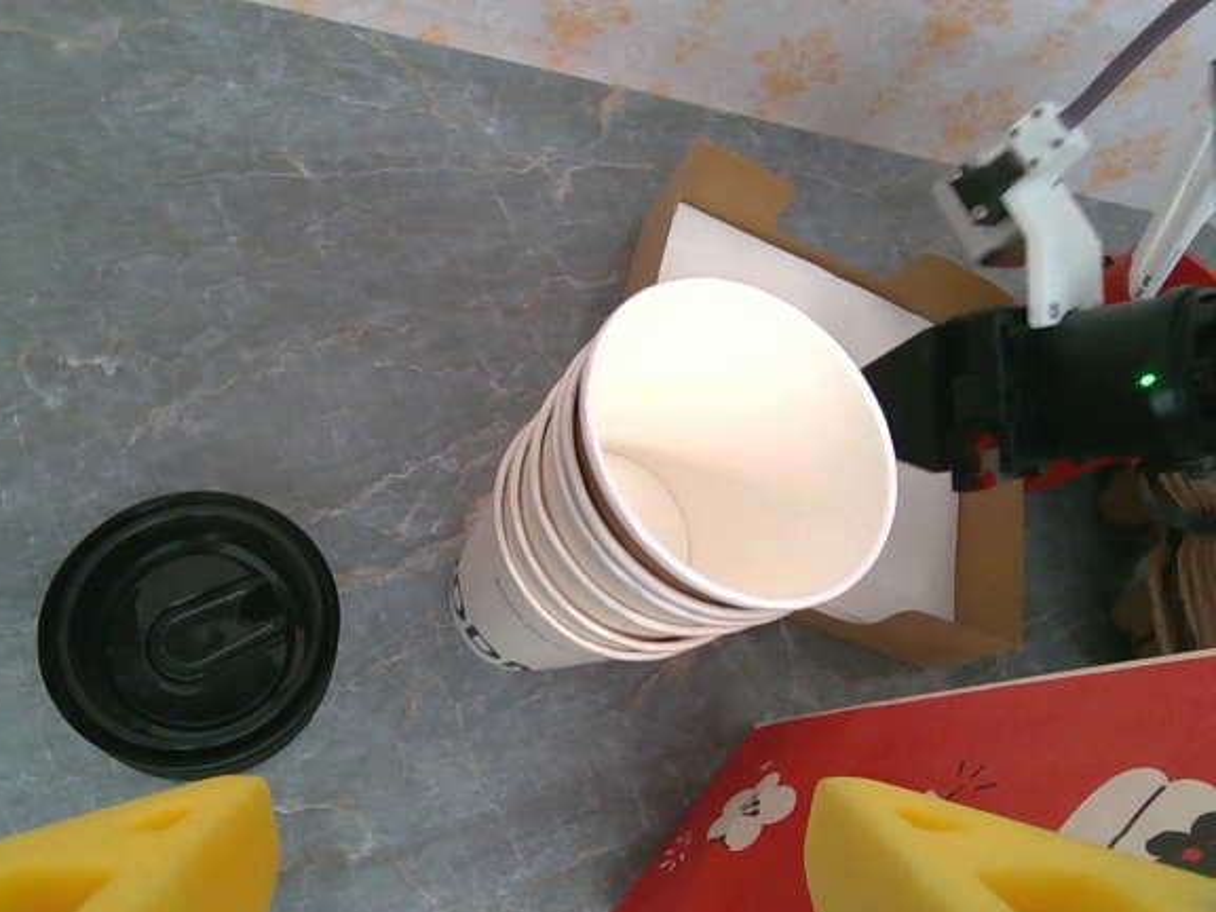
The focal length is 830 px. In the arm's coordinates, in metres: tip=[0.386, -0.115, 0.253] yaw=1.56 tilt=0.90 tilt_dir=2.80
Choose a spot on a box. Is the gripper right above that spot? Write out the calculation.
Box: pixel (923, 590)
Spot straight below the gripper: (301, 835)
Offset right in the image ≈ 0.291 m
Offset up in the image ≈ 0.113 m
Image right, in the arm's axes = (cos(yaw), sin(yaw)) = (cos(1.56), sin(1.56)) = (0.011, 1.000)
Image up, in the arm's axes = (-sin(yaw), cos(yaw)) = (-1.000, 0.011)
Move = offset right × image right + offset up × image up = 0.291 × (0.011, 1.000) + 0.113 × (-1.000, 0.011) = (-0.110, 0.292) m
Goal = tip + move = (0.386, -0.115) + (-0.110, 0.292) = (0.276, 0.177) m
Length of the move = √((-0.110)² + 0.292²) = 0.312 m
Lined up (within 0.02 m)? 0.312 ≥ 0.02, so no
